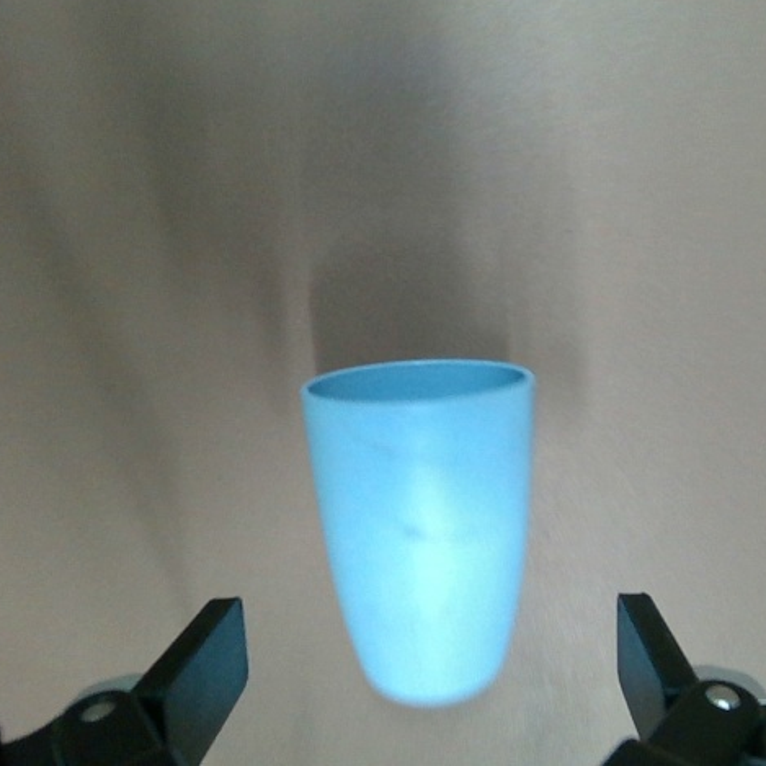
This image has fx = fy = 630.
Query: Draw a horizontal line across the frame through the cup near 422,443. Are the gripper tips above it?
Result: no
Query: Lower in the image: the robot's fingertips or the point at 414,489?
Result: the robot's fingertips
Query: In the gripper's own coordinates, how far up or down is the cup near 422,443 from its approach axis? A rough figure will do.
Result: up: 4 centimetres
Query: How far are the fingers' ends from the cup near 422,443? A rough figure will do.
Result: 4 centimetres
